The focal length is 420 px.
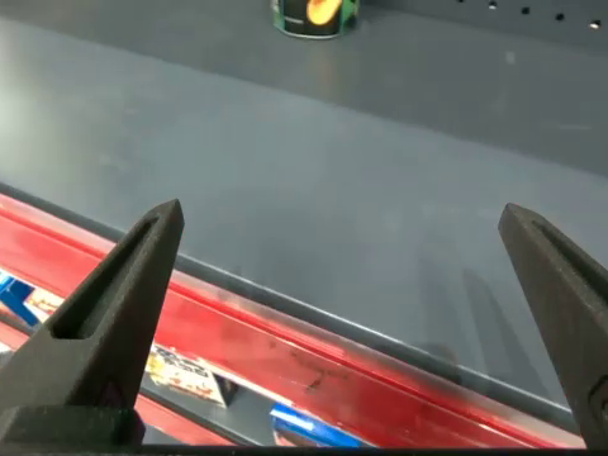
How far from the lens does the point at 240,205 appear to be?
8.59 inches

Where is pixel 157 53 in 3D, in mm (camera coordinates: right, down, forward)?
(-109, -130, 311)

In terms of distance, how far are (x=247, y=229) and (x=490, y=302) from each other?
0.119m

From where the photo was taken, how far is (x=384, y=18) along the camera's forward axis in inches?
13.28

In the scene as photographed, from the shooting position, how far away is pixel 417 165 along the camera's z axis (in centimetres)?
24.0

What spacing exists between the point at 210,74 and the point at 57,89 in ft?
0.343

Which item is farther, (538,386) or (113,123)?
(113,123)

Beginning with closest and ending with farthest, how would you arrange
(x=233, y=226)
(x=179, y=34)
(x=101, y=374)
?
(x=101, y=374) < (x=233, y=226) < (x=179, y=34)

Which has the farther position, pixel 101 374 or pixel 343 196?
pixel 343 196

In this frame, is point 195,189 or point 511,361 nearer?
point 511,361

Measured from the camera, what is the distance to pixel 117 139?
256 mm

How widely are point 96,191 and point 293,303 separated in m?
0.132

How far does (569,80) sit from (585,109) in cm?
3.0

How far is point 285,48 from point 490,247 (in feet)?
0.688

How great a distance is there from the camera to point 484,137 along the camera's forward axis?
255mm

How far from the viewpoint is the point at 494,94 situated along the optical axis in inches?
11.00

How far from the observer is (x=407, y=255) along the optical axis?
0.197 meters

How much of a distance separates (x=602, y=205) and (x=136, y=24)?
0.352m

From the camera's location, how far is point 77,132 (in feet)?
0.856

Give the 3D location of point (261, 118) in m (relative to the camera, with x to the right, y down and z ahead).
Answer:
(-0.027, -0.070, 0.266)

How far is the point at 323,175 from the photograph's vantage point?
236 mm

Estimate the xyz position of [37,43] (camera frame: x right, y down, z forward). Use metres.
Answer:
(-0.205, -0.142, 0.323)

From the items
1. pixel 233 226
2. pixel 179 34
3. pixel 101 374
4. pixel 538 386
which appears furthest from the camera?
pixel 179 34
